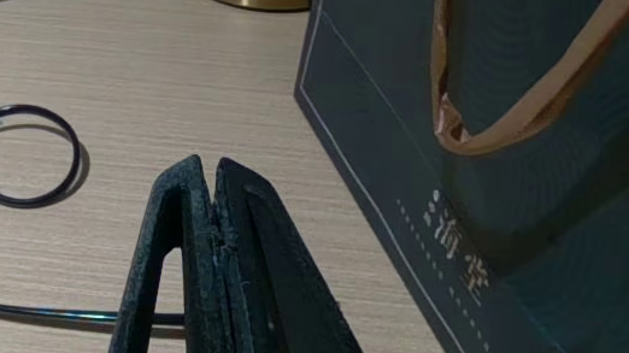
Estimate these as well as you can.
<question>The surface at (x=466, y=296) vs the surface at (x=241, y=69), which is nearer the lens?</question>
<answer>The nearer to the camera, of the surface at (x=466, y=296) and the surface at (x=241, y=69), is the surface at (x=466, y=296).</answer>
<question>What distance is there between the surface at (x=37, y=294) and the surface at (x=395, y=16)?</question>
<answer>The direct distance between the surface at (x=37, y=294) and the surface at (x=395, y=16) works out to 17.3 cm.</answer>
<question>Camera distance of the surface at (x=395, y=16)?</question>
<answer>Measured from the camera, the surface at (x=395, y=16) is 30.9 cm away.</answer>
